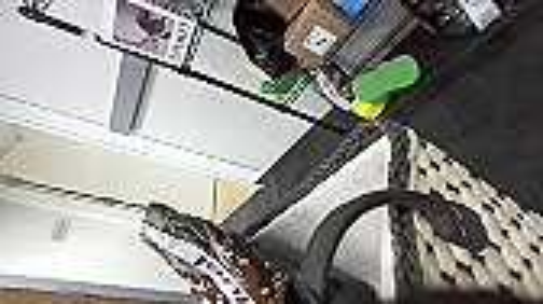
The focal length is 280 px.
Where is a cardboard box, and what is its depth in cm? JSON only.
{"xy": [318, 27], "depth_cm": 85.4}
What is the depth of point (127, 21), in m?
0.867
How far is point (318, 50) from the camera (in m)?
0.910
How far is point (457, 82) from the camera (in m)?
1.128
